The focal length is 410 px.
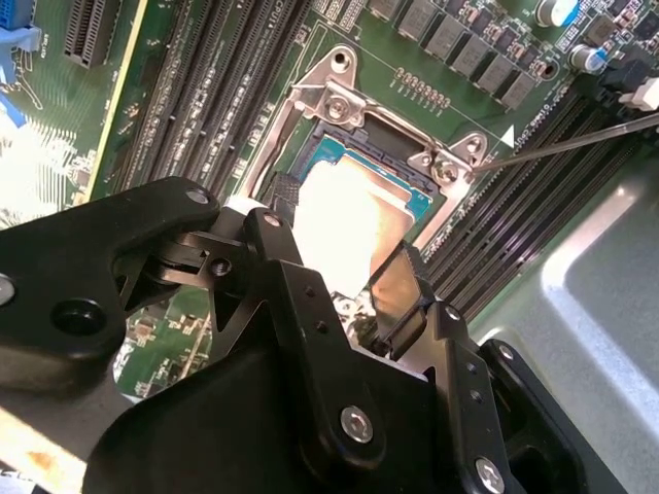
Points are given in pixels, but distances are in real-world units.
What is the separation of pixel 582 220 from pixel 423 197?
72 millimetres

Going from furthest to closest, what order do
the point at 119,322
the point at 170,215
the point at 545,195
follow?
the point at 545,195, the point at 170,215, the point at 119,322

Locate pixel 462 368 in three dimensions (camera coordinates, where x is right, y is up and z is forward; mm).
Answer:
(31, -29, 95)

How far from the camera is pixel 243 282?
10.9 cm

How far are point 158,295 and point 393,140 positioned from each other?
0.09 metres

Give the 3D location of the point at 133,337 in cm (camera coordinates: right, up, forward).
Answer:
(-9.0, -4.2, 18.6)

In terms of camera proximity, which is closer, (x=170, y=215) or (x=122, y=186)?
(x=170, y=215)

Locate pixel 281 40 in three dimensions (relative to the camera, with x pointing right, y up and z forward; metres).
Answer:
(-0.014, 0.062, 0.122)

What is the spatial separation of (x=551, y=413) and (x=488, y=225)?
8.2 cm

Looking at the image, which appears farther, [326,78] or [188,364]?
[188,364]

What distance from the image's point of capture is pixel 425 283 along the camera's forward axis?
134mm

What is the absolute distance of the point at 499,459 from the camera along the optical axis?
7.5 centimetres

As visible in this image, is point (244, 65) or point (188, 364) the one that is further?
point (188, 364)

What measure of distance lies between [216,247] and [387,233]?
0.07m

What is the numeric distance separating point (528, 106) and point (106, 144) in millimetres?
133

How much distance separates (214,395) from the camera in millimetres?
63

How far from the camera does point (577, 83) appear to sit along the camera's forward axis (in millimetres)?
135

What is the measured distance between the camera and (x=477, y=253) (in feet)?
0.56

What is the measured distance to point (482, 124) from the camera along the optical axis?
0.463 feet

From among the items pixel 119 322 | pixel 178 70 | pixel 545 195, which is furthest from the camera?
pixel 545 195

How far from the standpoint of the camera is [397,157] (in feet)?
0.47

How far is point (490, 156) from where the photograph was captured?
0.486 feet

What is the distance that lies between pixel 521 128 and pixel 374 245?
0.218 ft
